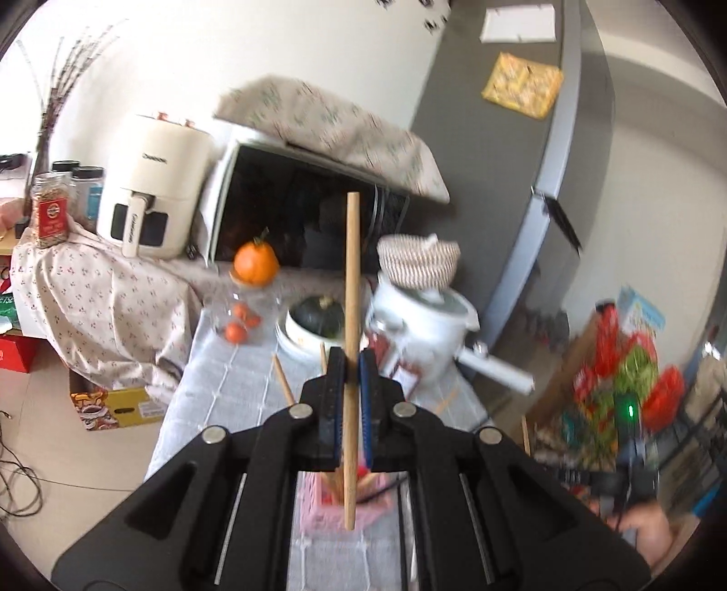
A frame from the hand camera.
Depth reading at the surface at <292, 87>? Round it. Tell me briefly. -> About 41 cm from the camera.
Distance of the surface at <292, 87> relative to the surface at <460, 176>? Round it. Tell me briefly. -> Looks like 56 cm.
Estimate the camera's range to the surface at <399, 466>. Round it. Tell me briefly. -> About 7 cm from the camera.
